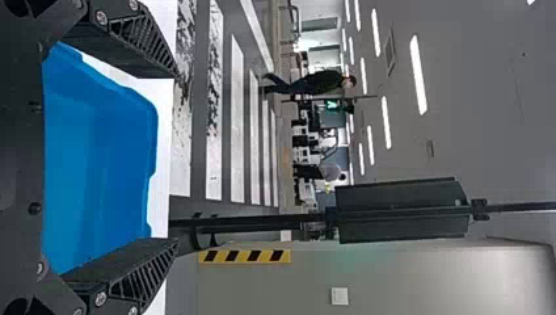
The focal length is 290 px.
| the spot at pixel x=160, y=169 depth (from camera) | 0.6 m |
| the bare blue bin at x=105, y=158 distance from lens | 0.5 m |
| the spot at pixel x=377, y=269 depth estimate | 2.2 m |
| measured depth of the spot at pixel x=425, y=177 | 4.4 m |
